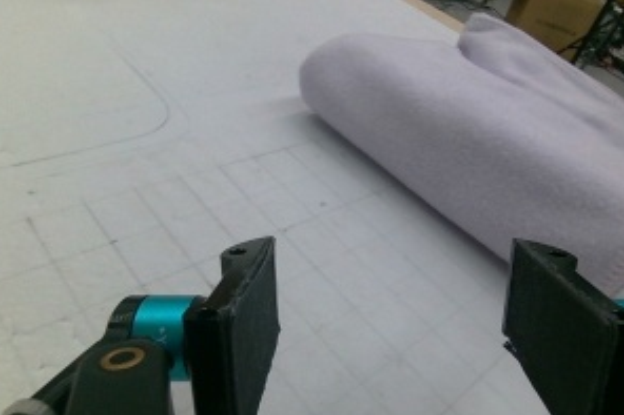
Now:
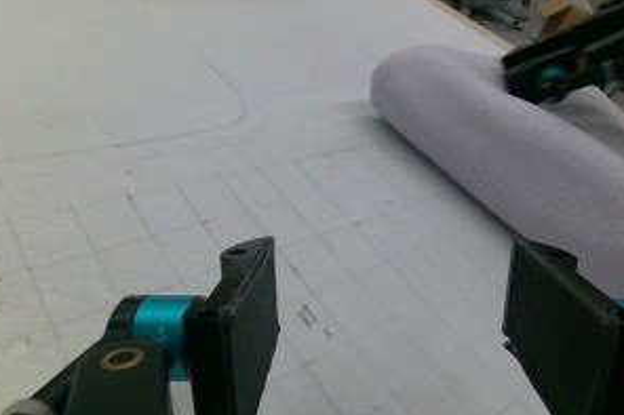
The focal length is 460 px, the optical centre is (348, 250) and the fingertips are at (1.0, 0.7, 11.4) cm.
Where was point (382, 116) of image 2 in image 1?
[316, 113]
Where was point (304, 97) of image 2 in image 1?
[234, 97]
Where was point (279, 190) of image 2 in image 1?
[200, 200]
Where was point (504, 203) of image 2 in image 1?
[442, 197]
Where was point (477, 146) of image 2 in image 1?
[407, 139]
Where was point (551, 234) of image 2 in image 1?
[489, 228]
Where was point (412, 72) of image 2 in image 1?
[338, 65]
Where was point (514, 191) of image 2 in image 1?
[449, 185]
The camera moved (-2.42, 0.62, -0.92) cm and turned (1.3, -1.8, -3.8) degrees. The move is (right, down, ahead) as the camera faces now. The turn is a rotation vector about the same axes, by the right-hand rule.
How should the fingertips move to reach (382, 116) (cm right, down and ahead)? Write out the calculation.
Match in image 1: (316, 113)
Lens distortion: small
Corrected for the turn = (316, 113) rotated by (-1.3, 1.8, 3.8) degrees = (339, 123)
Parallax in x = 339 - 382 = -43 px
Pixels from centre = 339 - 348 = -9 px
Depth = (focal length · move right - pixels from centre · move ahead) / parallax = (460 · (-2.42) - (-9) · (-0.92)) / (-43) = (-1113.2 - 8.28) / (-43) = -1121.48 / (-43) = 26.1 cm
Right of the camera = (x - centre x) · depth / focal length = (382 - 348) · 26.1 / 460 = 1.9 cm
Down from the camera = (y - centre y) · depth / focal length = (116 - 250) · 26.1 / 460 = -7.6 cm
Offset = (right, down, depth) - fingertips = (1.9, -7.6, 26.1) - (1.0, 0.7, 11.4) = (0.9, -8.3, 14.7) cm
Is that point where the fingertips would close? no
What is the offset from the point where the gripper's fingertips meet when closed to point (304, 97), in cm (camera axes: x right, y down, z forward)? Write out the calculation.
Match in image 1: (234, 97)
Lens distortion: small
Corrected for the turn = (234, 97) rotated by (-1.3, 1.8, 3.8) degrees = (260, 103)
Parallax in x = 260 - 304 = -44 px
Pixels from centre = 260 - 348 = -88 px
Depth = (focal length · move right - pixels from centre · move ahead) / parallax = (460 · (-2.42) - (-88) · (-0.92)) / (-44) = (-1113.2 - 80.96) / (-44) = -1194.16 / (-44) = 27.1 cm
Right of the camera = (x - centre x) · depth / focal length = (304 - 348) · 27.1 / 460 = -2.6 cm
Down from the camera = (y - centre y) · depth / focal length = (97 - 250) · 27.1 / 460 = -9.0 cm
Offset = (right, down, depth) - fingertips = (-2.6, -9.0, 27.1) - (1.0, 0.7, 11.4) = (-3.6, -9.7, 15.7) cm
Is that point where the fingertips would close? no
